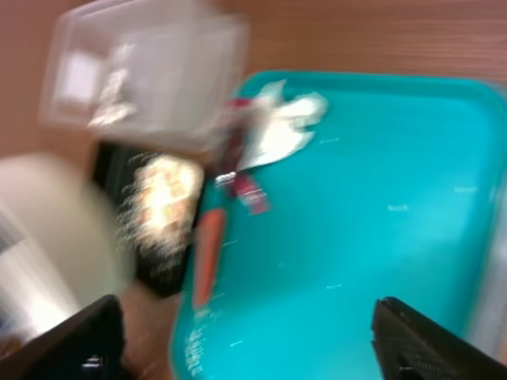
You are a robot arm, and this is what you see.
Operator: How far is the teal tray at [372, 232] displaced sideways from the gripper fingers? (in inches)
Robot: right: 4.6 inches
Operator: How far in front of the tool tip does the teal tray sit along the gripper's pointing direction, ignoring sideways offset? (in inches)
Robot: about 8.3 inches
